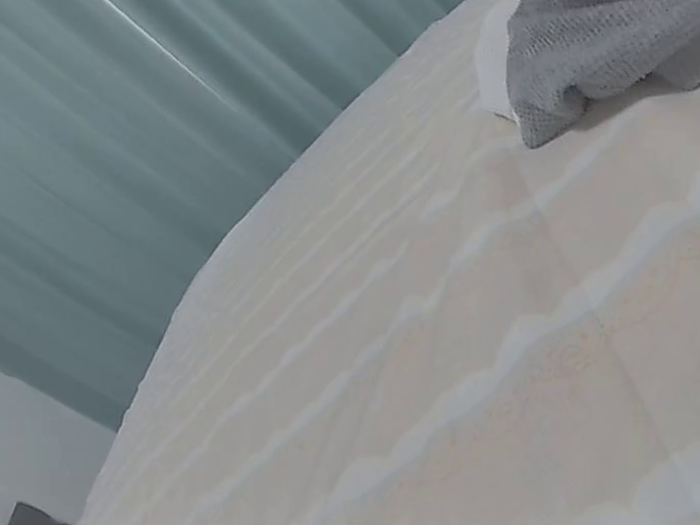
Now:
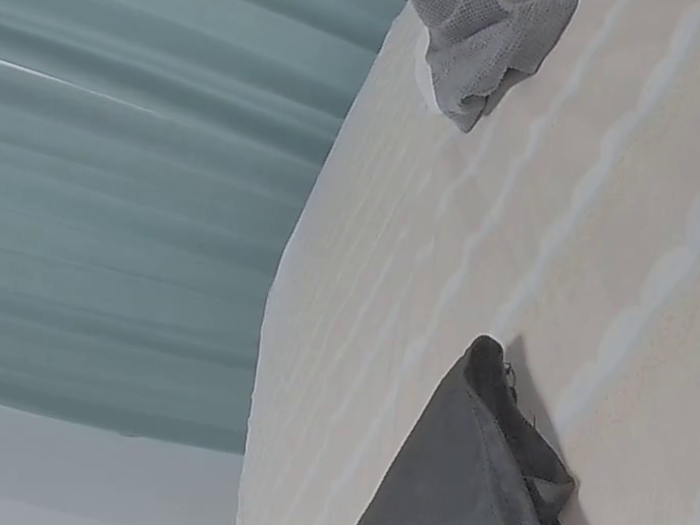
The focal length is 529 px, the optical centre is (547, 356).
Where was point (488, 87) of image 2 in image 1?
[611, 84]
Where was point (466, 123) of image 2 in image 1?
[541, 133]
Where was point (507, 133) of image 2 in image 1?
[641, 161]
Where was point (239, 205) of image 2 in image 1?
[199, 167]
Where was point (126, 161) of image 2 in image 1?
[98, 78]
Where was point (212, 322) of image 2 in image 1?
[129, 283]
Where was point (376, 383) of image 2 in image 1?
[280, 489]
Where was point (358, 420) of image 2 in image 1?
out of view
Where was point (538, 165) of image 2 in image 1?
out of view
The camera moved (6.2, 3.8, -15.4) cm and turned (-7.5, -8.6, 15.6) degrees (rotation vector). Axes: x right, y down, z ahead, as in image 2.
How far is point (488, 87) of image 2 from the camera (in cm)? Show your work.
Same point in image 1: (611, 84)
Lens distortion: too large to triangulate
Depth ≈ 33.9 cm
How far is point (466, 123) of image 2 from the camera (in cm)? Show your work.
Same point in image 1: (541, 133)
Lens distortion: too large to triangulate
Depth ≈ 39.1 cm
